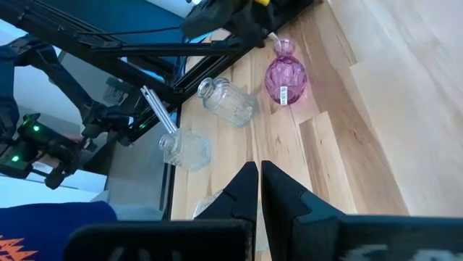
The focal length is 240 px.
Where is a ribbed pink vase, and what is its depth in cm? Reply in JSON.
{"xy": [285, 73], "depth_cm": 32.3}
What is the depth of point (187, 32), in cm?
25.5
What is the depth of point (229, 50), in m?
0.49
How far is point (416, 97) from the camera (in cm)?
24.2
